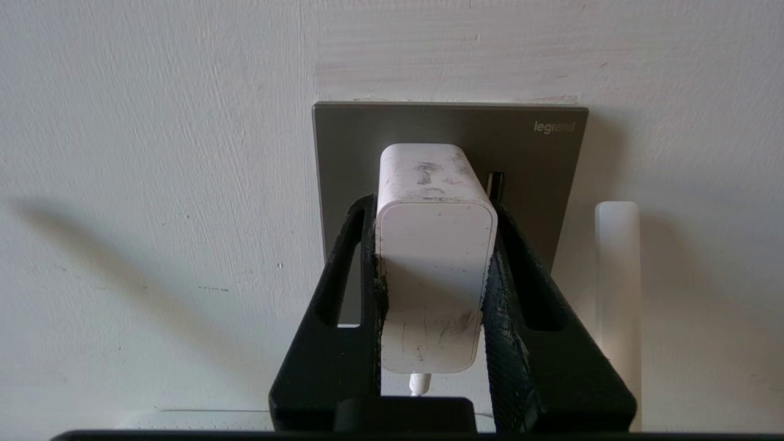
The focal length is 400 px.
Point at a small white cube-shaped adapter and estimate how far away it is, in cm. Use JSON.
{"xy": [432, 257], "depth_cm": 10.3}
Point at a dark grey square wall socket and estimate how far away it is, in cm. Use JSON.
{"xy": [526, 158], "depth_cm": 13.0}
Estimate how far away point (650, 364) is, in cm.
18.2
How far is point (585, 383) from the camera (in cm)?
6.9
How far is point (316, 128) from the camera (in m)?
0.129
